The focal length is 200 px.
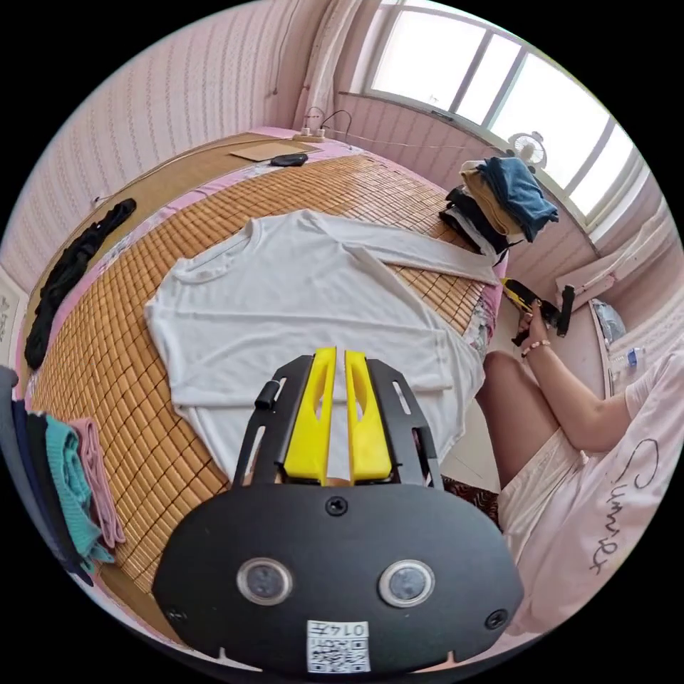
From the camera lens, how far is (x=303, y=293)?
0.369m

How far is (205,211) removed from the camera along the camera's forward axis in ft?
1.402

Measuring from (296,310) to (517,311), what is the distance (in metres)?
1.942

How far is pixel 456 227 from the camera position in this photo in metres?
0.579

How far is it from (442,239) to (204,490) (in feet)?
2.789

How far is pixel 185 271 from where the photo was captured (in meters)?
0.332

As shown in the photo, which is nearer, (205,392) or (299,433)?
(299,433)

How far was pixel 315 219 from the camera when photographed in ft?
1.487

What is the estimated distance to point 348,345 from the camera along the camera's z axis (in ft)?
1.118

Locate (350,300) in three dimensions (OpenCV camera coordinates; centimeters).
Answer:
(1.2, -9.2, 37.5)

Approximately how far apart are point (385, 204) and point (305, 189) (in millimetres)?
276

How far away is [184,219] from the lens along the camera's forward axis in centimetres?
40.4

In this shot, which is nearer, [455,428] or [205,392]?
[205,392]

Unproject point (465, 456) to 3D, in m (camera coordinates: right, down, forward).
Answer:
(0.656, 0.583, 0.878)

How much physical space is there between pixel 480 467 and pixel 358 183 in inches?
59.09

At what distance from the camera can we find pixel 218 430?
0.823ft

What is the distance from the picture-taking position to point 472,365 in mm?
387

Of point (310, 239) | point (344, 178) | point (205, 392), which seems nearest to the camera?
point (205, 392)

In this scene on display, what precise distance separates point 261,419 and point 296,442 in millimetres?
18

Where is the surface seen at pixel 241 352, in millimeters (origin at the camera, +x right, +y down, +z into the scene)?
(-171, 6, 308)

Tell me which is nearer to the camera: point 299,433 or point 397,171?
point 299,433

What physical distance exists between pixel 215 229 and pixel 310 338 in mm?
414

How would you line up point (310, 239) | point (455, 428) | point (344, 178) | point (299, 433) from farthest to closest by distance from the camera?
1. point (344, 178)
2. point (310, 239)
3. point (455, 428)
4. point (299, 433)
